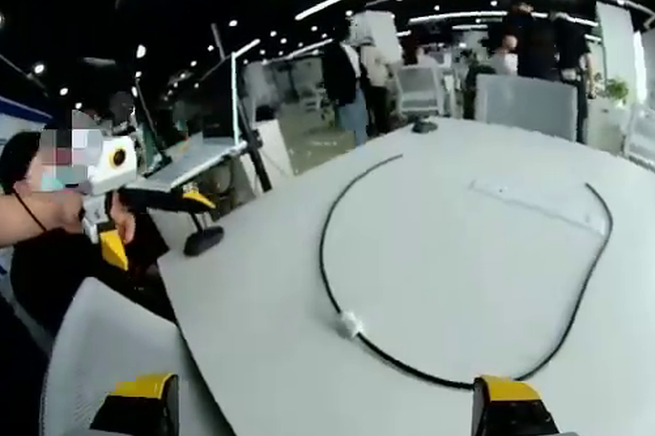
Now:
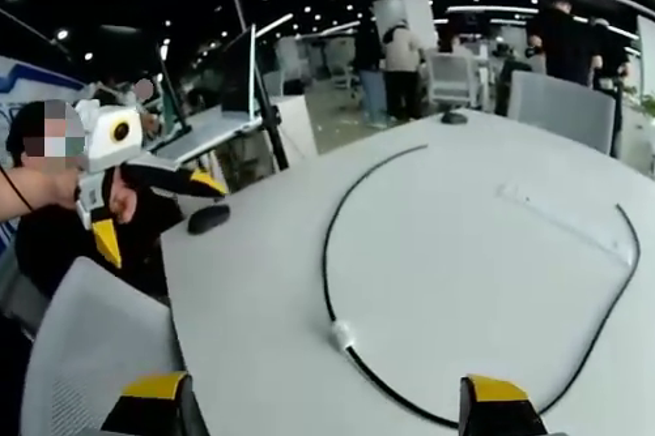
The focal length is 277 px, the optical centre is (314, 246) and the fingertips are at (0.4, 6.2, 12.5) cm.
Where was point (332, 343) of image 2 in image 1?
[341, 332]
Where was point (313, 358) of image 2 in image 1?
[323, 347]
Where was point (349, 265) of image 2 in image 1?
[345, 265]
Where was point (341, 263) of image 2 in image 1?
[338, 264]
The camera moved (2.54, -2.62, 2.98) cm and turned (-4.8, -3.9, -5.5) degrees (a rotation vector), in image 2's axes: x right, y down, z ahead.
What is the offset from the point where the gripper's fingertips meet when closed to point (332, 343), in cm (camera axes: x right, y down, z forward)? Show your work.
Same point in image 1: (341, 332)
Lens distortion: small
With the camera's turn undone = (341, 332) rotated by (4.8, 3.9, 5.5) degrees = (352, 311)
Parallax in y = 311 - 343 = -32 px
Pixels from centre = 311 - 246 = 65 px
Depth = (focal length × move down - pixels from centre × move ahead) / parallax = (277 × (-2.62) - 65 × 2.98) / (-32) = (-725.74 - 193.7) / (-32) = -919.44 / (-32) = 28.7 cm
Right of the camera ≈ 1.9 cm
Down from the camera ≈ 10.6 cm
Offset = (right, down, depth) - fingertips = (1.9, 10.6, 28.7) - (0.4, 6.2, 12.5) = (1.5, 4.4, 16.2) cm
Between the fingers? no
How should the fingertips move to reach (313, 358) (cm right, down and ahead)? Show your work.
Same point in image 1: (323, 347)
Lens distortion: small
With the camera's turn undone = (323, 347) rotated by (4.8, 3.9, 5.5) degrees = (333, 323)
Parallax in y = 323 - 358 = -35 px
Pixels from centre = 323 - 246 = 77 px
Depth = (focal length × move down - pixels from centre × move ahead) / parallax = (277 × (-2.62) - 77 × 2.98) / (-35) = (-725.74 - 229.46) / (-35) = -955.2 / (-35) = 27.3 cm
Right of the camera ≈ -0.1 cm
Down from the camera ≈ 11.7 cm
Offset = (right, down, depth) - fingertips = (-0.1, 11.7, 27.3) - (0.4, 6.2, 12.5) = (-0.5, 5.5, 14.8) cm
Between the fingers? no
